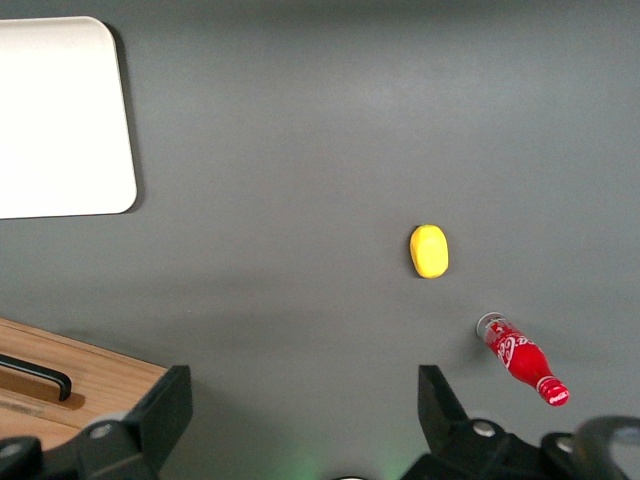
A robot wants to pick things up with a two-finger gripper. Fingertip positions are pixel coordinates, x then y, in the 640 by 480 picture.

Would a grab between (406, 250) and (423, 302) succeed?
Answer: No

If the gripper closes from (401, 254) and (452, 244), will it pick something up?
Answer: Yes

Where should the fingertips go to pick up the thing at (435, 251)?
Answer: [[403, 254], [449, 244]]

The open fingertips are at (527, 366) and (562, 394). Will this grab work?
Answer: Yes

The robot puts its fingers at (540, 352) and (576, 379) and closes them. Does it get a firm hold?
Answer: No

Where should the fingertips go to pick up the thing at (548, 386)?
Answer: [[524, 391], [561, 371]]

